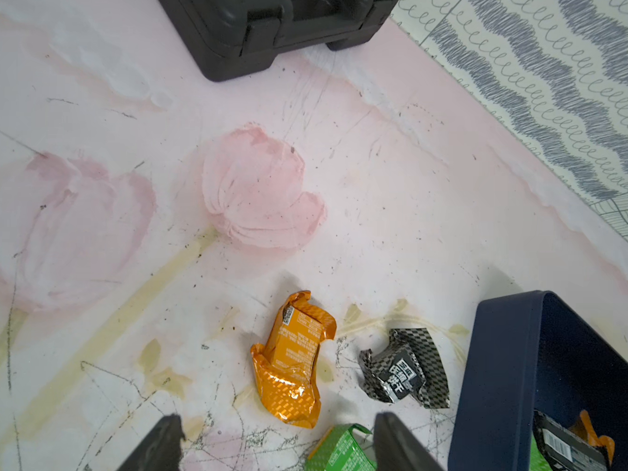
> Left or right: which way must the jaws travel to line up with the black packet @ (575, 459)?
Should be right.
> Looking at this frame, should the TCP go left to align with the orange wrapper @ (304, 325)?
nope
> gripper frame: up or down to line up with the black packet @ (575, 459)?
In the gripper frame, pointing straight at the black packet @ (575, 459) requires the gripper to move down.
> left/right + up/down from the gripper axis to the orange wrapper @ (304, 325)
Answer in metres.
Move the gripper 0.019 metres right and 0.057 metres down.
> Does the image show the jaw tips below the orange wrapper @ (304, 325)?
Yep.
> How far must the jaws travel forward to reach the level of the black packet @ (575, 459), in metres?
The black packet @ (575, 459): 0.112 metres.
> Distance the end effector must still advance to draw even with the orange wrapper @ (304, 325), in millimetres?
Approx. 118 millimetres.
